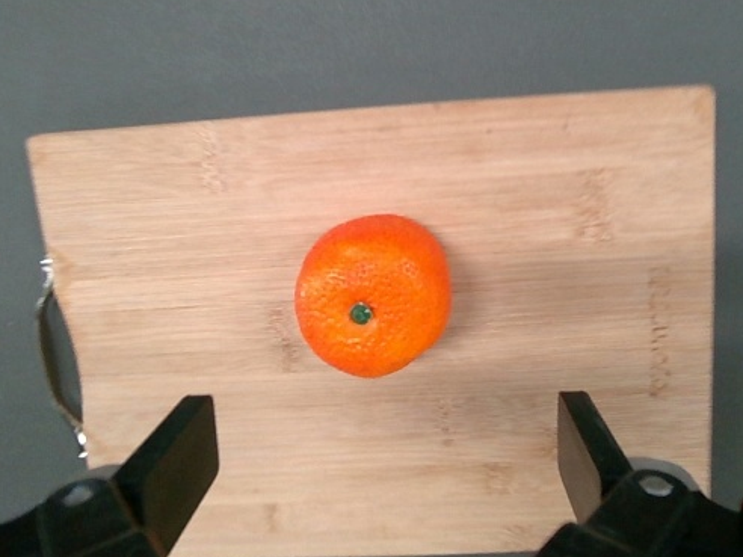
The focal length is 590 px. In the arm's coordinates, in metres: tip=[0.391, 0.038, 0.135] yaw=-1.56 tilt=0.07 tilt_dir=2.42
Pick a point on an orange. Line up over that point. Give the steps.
Orange: at (373, 293)
Going straight down, the gripper lands at: (409, 335)
Offset right in the image ~ -0.014 m
Offset up in the image ~ 0.018 m
Image right, in the arm's axes = (cos(yaw), sin(yaw)) = (cos(-1.56), sin(-1.56)) = (0.011, -1.000)
Image up, in the arm's axes = (-sin(yaw), cos(yaw)) = (1.000, 0.011)
Move = offset right * image right + offset up * image up = -0.014 * (0.011, -1.000) + 0.018 * (1.000, 0.011) = (0.018, 0.014) m
Target = tip + move = (0.391, 0.038) + (0.018, 0.014) = (0.409, 0.052) m
Length of the move = sqrt(0.018**2 + 0.014**2) = 0.023 m
Lined up before moving (within 0.02 m)? 0.023 >= 0.02, so no
